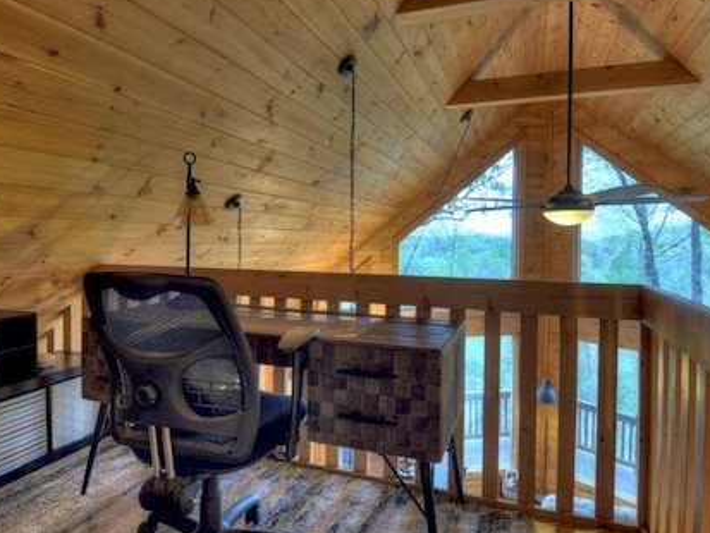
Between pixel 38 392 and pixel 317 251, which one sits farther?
pixel 317 251

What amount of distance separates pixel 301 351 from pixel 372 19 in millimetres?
1431

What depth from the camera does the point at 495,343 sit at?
214cm

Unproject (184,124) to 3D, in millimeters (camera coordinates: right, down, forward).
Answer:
(-672, -562, 1952)

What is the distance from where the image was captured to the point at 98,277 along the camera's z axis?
1.35 metres

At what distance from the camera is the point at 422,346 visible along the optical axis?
1.60m

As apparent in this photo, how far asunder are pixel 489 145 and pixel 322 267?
91.8 inches

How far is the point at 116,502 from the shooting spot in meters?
2.15

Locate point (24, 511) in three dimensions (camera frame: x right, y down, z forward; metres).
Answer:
(-1.33, 0.98, 2.08)

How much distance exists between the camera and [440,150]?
4.81 metres

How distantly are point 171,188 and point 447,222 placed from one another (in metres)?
4.13

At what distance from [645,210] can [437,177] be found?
2.13 metres

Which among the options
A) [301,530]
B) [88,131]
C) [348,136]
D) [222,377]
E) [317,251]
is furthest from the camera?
[317,251]

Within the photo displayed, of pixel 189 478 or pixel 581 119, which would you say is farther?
pixel 581 119

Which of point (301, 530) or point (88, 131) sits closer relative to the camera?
point (88, 131)

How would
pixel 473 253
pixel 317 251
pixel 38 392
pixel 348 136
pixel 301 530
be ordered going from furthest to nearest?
pixel 473 253 > pixel 317 251 > pixel 348 136 > pixel 38 392 > pixel 301 530

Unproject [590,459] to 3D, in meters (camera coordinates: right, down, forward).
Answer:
(2.37, 1.94, 5.42)

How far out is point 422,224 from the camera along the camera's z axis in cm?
601

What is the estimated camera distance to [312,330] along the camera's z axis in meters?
1.64

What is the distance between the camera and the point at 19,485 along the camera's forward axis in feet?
7.47

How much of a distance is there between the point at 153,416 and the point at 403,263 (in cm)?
487

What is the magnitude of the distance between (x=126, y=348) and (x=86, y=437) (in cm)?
167

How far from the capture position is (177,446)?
56.5 inches
